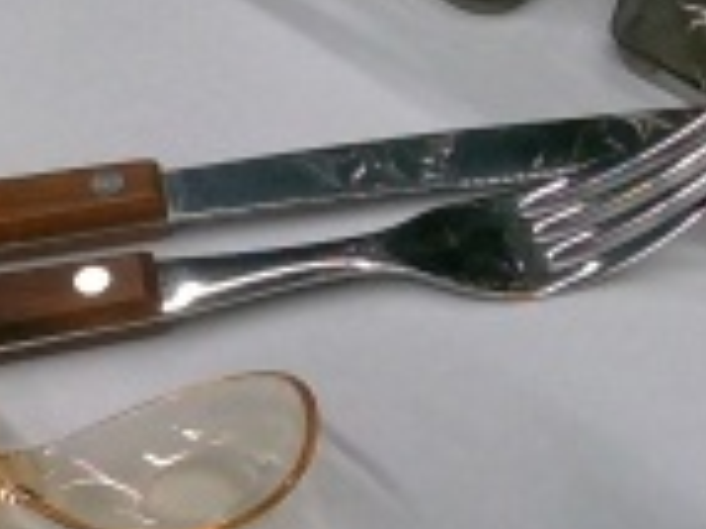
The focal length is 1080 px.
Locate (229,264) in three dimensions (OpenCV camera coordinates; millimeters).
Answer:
(-21, 0, 177)

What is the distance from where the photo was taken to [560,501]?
156mm

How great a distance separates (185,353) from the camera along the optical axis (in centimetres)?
17.3

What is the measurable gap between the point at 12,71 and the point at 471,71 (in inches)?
3.73

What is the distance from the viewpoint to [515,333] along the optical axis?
0.581 ft

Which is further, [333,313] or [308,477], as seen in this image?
[333,313]

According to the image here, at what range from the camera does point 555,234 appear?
0.188 m

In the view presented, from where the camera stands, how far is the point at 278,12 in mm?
236

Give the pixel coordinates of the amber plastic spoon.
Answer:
[145,462]

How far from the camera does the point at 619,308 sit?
0.181 meters

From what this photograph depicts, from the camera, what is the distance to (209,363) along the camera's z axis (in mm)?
171

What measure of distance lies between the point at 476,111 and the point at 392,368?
2.55 inches

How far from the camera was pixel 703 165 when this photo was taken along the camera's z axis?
195mm

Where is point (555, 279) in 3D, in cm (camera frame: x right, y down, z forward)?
(3.2, 0.3, 18.2)

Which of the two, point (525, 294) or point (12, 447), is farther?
point (525, 294)

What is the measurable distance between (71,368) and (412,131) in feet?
0.266

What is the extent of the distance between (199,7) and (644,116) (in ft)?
0.315
